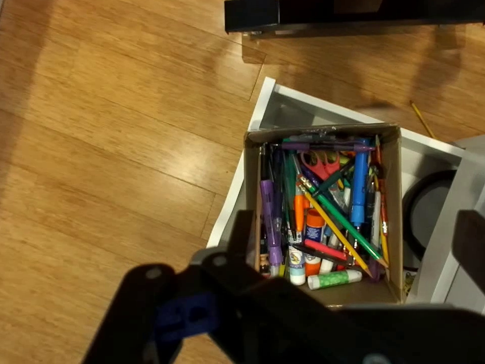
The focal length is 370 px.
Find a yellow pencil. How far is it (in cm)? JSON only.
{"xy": [308, 196], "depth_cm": 50.9}
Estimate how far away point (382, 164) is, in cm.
51.7
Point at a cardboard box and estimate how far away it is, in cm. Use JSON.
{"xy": [365, 292], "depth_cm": 50.8}
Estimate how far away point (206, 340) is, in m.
1.075
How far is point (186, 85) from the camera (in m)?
1.037
